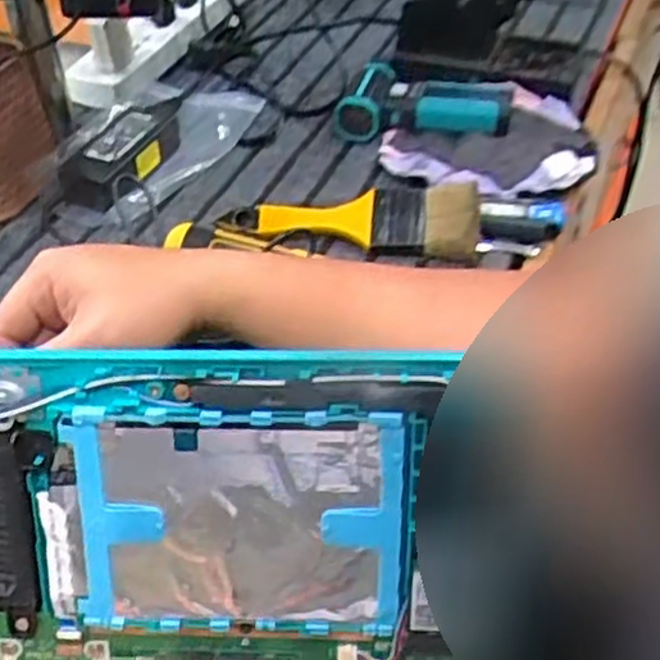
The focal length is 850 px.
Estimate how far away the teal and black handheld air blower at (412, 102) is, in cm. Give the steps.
Edge pixels: (337, 102), (511, 101)
Real size parallel to the image plane ~ 14.1 cm
Size in pixels = sqrt((511 - 337)**2 + (102 - 101)**2) = 174 px
Distance from the camera = focal length * real size / size in pixels = 850 * 14.1 / 174 = 68.9 cm
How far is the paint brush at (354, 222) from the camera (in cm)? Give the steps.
Edge pixels: (216, 222), (480, 222)
Real size parallel to the image plane ~ 19.0 cm
Size in pixels = 480 - 216 = 264 px
Distance from the camera = focal length * real size / size in pixels = 850 * 19.0 / 264 = 61.2 cm
